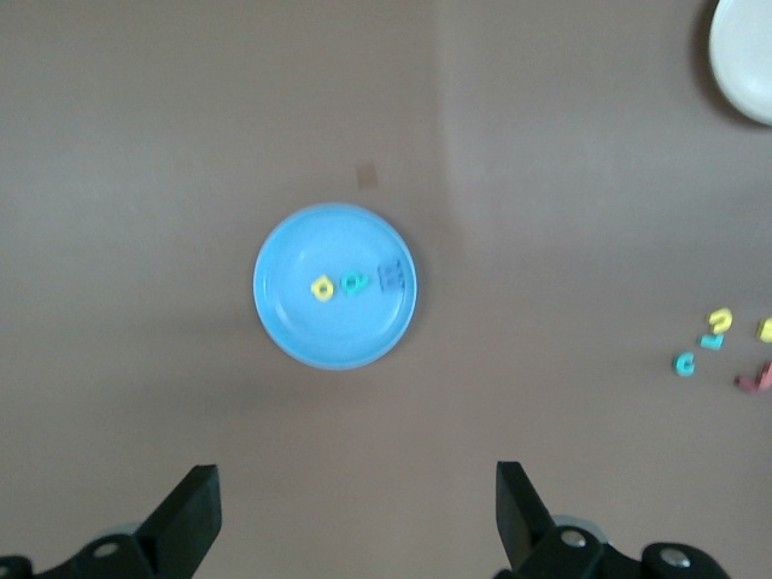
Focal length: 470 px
What would you say the width of the blue plate @ (335,284) is (m)?
Answer:
Roughly 0.198 meters.
What's the depth of the blue plate @ (335,284) in this frame (m)?
Answer:
Roughly 0.583 meters.
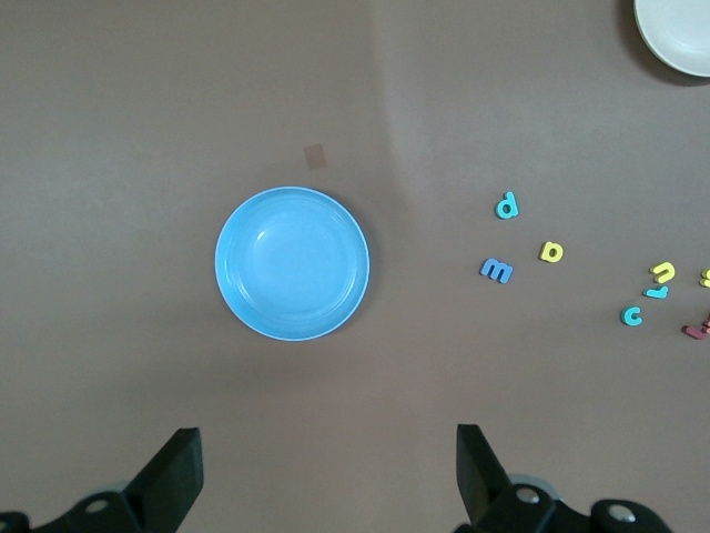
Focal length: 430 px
What's the depth of the blue plate @ (292,258) in this frame (m)?
Answer:
Roughly 0.565 meters.
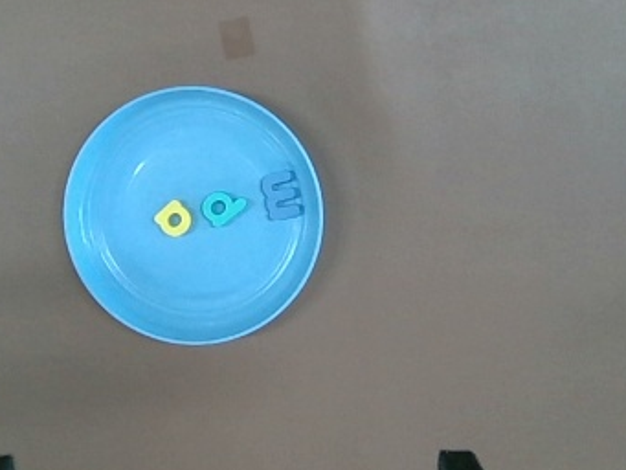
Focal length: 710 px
What's the depth of the blue plate @ (193,197) in this frame (m)?
Answer:
Roughly 0.558 meters.
